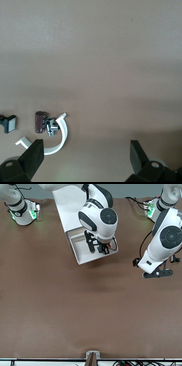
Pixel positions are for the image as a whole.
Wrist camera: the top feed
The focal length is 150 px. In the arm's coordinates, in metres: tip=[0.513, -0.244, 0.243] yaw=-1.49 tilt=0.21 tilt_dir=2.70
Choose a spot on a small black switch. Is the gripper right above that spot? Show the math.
Small black switch: at (8, 124)
Going straight down, the gripper lands at: (101, 90)
Offset right in the picture: about -0.281 m
Offset up in the picture: about -0.101 m
Picture right, in the arm's axes = (cos(yaw), sin(yaw)) = (cos(-1.49), sin(-1.49)) = (0.081, -0.997)
Picture up, in the arm's axes = (-sin(yaw), cos(yaw)) = (0.997, 0.081)
Move = offset right * picture right + offset up * picture up = -0.281 * (0.081, -0.997) + (-0.101) * (0.997, 0.081) = (-0.123, 0.272) m
Goal = tip + move = (0.513, -0.244) + (-0.123, 0.272) = (0.390, 0.028) m
Length of the move = sqrt((-0.123)^2 + 0.272^2) = 0.299 m
Lined up (within 0.02 m)? 0.299 >= 0.02, so no
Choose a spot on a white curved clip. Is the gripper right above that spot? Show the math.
White curved clip: at (63, 134)
Going straight down, the gripper lands at: (101, 90)
Offset right in the picture: about -0.111 m
Offset up in the picture: about -0.126 m
Picture right, in the arm's axes = (cos(yaw), sin(yaw)) = (cos(-1.49), sin(-1.49)) = (0.081, -0.997)
Picture up, in the arm's axes = (-sin(yaw), cos(yaw)) = (0.997, 0.081)
Move = offset right * picture right + offset up * picture up = -0.111 * (0.081, -0.997) + (-0.126) * (0.997, 0.081) = (-0.135, 0.100) m
Goal = tip + move = (0.513, -0.244) + (-0.135, 0.100) = (0.378, -0.144) m
Length of the move = sqrt((-0.135)^2 + 0.100^2) = 0.168 m
Lined up (within 0.02 m)? 0.168 >= 0.02, so no
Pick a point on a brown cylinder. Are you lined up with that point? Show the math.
Brown cylinder: at (40, 121)
Going straight down, the gripper lands at: (101, 90)
Offset right in the picture: about -0.179 m
Offset up in the picture: about -0.089 m
Picture right, in the arm's axes = (cos(yaw), sin(yaw)) = (cos(-1.49), sin(-1.49)) = (0.081, -0.997)
Picture up, in the arm's axes = (-sin(yaw), cos(yaw)) = (0.997, 0.081)
Move = offset right * picture right + offset up * picture up = -0.179 * (0.081, -0.997) + (-0.089) * (0.997, 0.081) = (-0.103, 0.171) m
Goal = tip + move = (0.513, -0.244) + (-0.103, 0.171) = (0.410, -0.073) m
Length of the move = sqrt((-0.103)^2 + 0.171^2) = 0.200 m
Lined up (within 0.02 m)? 0.200 >= 0.02, so no
